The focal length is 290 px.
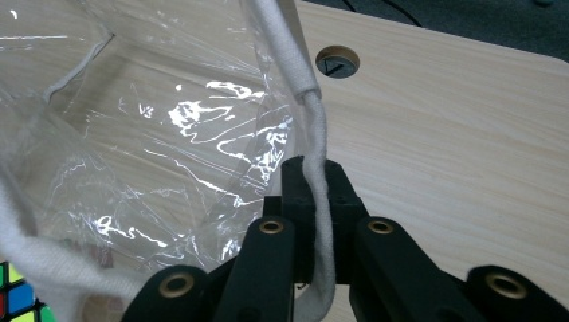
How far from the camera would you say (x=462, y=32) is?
121.0cm

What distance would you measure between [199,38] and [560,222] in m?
0.407

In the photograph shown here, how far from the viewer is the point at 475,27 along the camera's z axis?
3.994 ft

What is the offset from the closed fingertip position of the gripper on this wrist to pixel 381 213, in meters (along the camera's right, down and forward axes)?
(0.077, 0.040, 0.143)

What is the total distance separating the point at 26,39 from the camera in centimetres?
36.4

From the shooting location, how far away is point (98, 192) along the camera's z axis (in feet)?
0.885

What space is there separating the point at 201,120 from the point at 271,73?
0.092m

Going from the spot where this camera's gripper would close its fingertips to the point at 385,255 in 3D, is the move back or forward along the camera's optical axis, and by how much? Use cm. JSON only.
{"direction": "back", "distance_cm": 4.9}

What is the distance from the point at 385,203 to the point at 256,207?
0.114m

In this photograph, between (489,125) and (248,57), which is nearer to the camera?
(489,125)

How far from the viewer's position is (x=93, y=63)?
34.4cm

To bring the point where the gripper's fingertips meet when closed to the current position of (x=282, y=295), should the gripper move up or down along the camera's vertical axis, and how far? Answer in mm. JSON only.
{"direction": "down", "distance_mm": 18}

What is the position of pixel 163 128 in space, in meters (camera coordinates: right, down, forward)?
(-0.125, -0.034, 0.300)

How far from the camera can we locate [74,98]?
0.323 m

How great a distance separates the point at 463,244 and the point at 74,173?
35.8 centimetres

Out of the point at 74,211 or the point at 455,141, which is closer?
the point at 74,211

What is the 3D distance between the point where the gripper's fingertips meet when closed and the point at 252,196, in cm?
15.3

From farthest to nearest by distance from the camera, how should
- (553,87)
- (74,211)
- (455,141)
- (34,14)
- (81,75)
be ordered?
(34,14) → (81,75) → (553,87) → (455,141) → (74,211)

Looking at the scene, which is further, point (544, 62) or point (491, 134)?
point (544, 62)

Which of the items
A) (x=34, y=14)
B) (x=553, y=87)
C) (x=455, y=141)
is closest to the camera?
(x=455, y=141)

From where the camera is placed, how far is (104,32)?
36.7 cm

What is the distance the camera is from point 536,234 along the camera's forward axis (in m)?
0.243

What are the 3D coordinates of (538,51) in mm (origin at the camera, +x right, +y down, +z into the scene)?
(1013, -434, 1153)

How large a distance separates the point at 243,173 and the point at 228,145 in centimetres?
3.5

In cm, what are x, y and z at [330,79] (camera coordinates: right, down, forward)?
(5.1, -8.9, 32.1)

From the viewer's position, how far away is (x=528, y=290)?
5.6 cm

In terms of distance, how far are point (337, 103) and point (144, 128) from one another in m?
0.203
